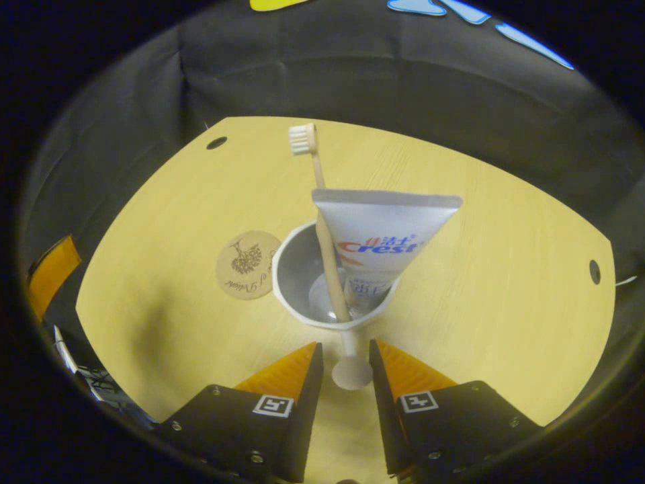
Point 193,310 vs point 302,195, which is nearer the lens? Format: JSON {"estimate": "point 193,310"}
Work out how far point 385,157 is from the camera's viewpoint. In cm, please. Format: JSON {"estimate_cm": 34.3}
Can you tell how far point 501,248 is from the camera in cm? Format: JSON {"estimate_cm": 20.6}
How far back from point 399,370 is point 235,288 along the optical axis in cm? Format: JSON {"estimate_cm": 13.8}
